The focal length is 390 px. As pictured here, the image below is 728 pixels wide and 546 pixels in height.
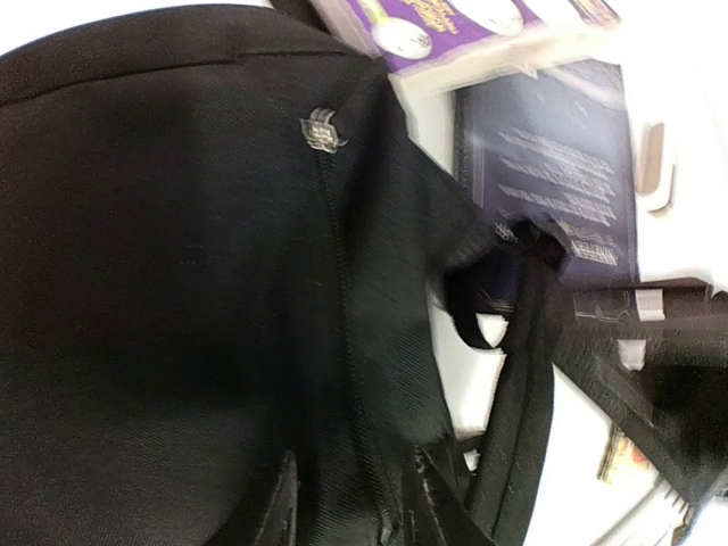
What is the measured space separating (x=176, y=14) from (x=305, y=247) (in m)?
0.12

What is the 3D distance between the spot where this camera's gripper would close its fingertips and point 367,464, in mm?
51

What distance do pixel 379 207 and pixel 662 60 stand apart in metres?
0.49

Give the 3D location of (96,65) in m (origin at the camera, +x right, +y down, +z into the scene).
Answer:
(-0.105, -0.081, 0.118)

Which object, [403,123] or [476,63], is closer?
[403,123]

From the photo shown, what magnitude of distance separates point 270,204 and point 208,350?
58 millimetres

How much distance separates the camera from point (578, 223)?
218mm

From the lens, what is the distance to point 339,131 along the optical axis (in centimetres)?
14.8

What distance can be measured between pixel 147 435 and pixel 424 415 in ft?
0.35

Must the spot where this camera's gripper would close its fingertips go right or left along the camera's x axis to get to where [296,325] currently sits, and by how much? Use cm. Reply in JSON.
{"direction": "left", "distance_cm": 2.1}

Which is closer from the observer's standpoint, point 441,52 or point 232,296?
point 232,296

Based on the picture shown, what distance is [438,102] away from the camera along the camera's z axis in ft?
0.70

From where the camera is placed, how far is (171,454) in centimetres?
11.7

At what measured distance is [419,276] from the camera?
14.7 centimetres

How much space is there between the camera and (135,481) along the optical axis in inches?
4.35

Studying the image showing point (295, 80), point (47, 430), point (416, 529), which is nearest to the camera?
point (416, 529)

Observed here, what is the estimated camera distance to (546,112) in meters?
0.22

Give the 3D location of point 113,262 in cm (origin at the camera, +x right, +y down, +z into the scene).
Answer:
(-8.5, -0.1, 11.9)

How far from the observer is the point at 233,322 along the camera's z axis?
13.2 centimetres

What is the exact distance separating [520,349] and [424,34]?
150 millimetres

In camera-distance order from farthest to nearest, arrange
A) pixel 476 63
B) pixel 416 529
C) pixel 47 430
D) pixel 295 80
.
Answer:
pixel 476 63 → pixel 295 80 → pixel 47 430 → pixel 416 529

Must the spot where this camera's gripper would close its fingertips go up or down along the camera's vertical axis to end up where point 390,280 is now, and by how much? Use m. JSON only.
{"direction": "up", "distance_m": 0.046}

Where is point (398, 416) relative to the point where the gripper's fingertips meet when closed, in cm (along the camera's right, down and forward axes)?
(1.7, 0.6, 4.7)

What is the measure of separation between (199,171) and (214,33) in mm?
63

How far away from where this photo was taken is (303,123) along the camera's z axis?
0.475 feet

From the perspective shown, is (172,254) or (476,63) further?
(476,63)

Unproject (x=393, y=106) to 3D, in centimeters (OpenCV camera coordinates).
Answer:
(1.6, -6.7, 15.2)
